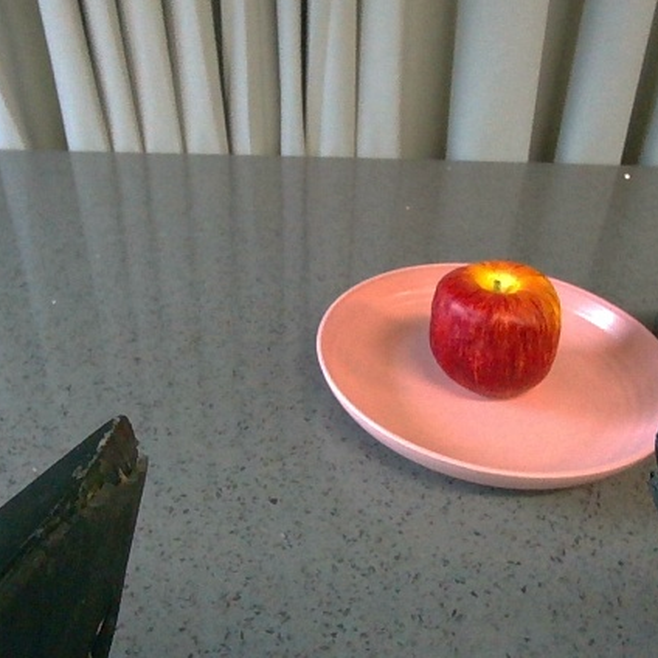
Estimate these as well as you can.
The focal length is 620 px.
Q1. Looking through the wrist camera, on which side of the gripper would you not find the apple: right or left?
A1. Left.

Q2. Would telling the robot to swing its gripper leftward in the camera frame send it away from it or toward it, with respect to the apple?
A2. Away from it.

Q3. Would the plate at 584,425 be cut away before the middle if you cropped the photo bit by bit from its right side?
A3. Yes.

